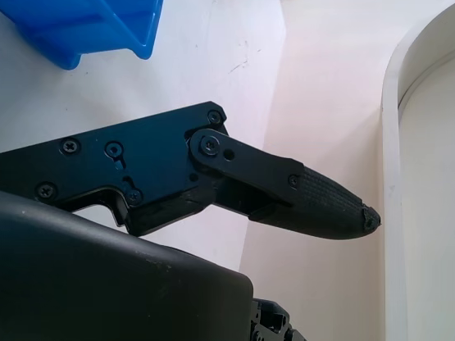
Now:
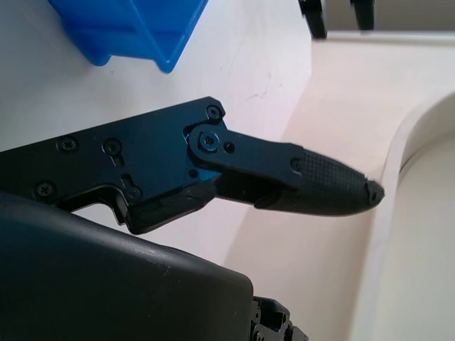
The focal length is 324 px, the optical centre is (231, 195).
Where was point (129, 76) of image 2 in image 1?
[104, 73]
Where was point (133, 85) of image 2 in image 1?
[110, 82]
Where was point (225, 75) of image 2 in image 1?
[202, 51]
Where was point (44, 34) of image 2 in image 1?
[2, 44]
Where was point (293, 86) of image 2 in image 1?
[271, 49]
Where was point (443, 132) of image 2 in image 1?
[434, 64]
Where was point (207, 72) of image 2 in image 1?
[183, 52]
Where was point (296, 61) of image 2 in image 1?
[269, 23]
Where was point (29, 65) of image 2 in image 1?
out of view
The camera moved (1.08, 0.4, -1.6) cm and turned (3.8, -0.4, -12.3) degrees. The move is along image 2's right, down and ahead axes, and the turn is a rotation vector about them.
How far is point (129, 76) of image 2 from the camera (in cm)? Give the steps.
Same point in image 1: (104, 73)
Lens distortion: small
Corrected for the turn = (104, 73) rotated by (-3.8, 0.4, 12.3) degrees = (136, 74)
Disparity in x = 136 - 129 = 7 px, too small to triangulate
Depth by eye ≈ 28.9 cm
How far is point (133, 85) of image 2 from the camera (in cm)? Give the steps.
Same point in image 1: (110, 82)
Lens distortion: small
Corrected for the turn = (110, 82) rotated by (-3.8, 0.4, 12.3) degrees = (139, 84)
Disparity in x = 139 - 133 = 6 px, too small to triangulate
Depth by eye ≈ 29.6 cm
